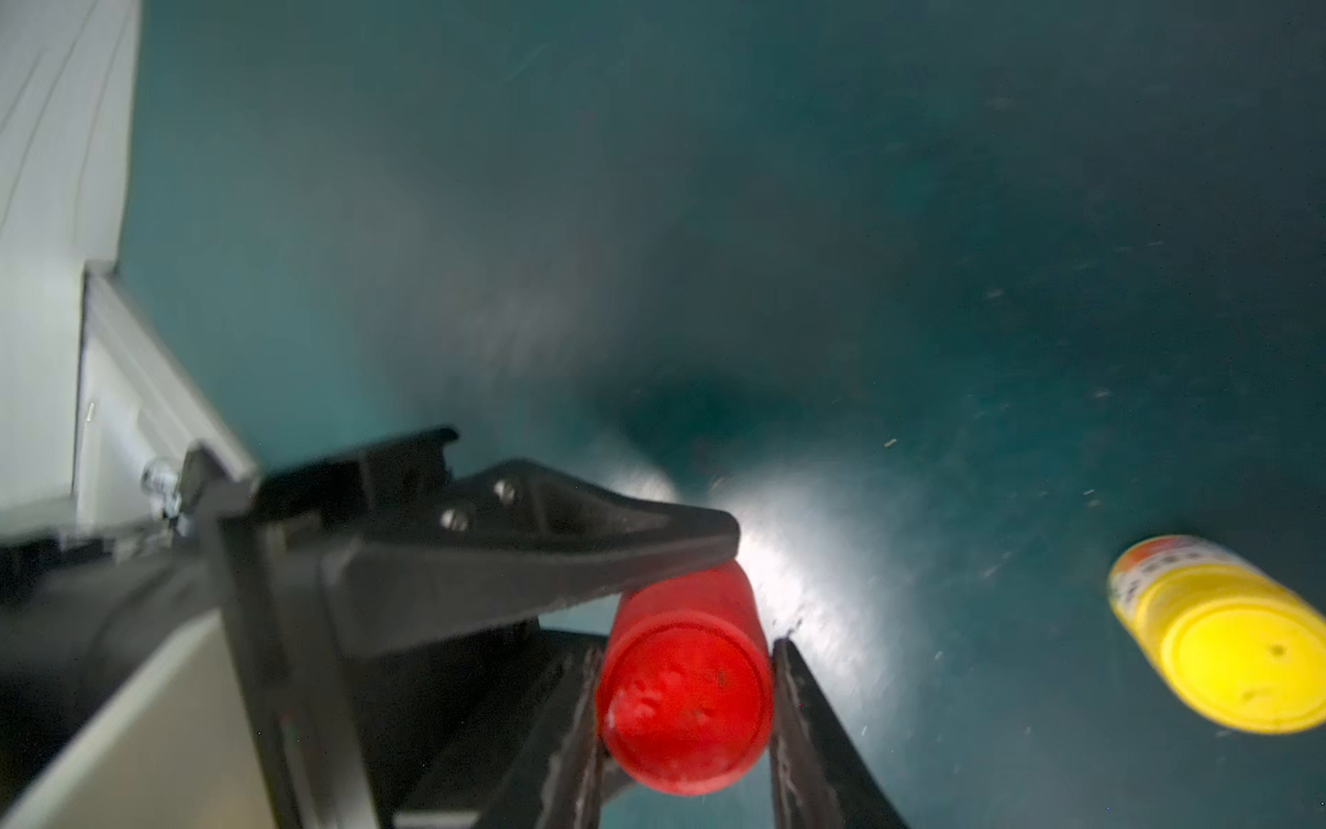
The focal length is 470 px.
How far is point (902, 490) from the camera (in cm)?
17.2
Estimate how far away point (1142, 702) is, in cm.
15.2
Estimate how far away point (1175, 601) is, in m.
0.12
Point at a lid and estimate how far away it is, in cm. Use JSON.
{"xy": [684, 698], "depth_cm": 8.1}
